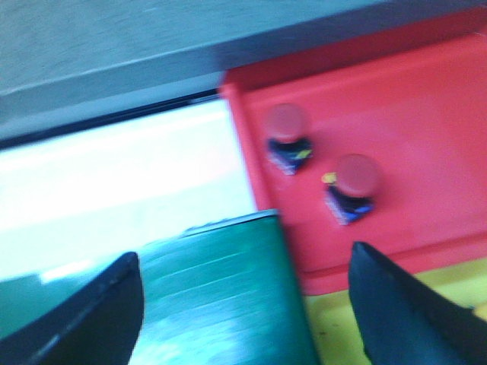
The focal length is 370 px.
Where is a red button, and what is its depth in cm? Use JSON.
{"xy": [359, 175], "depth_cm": 30.0}
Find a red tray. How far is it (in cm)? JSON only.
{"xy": [408, 109], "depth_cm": 40.4}
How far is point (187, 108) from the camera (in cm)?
43.9
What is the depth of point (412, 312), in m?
0.077
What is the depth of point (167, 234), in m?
0.378
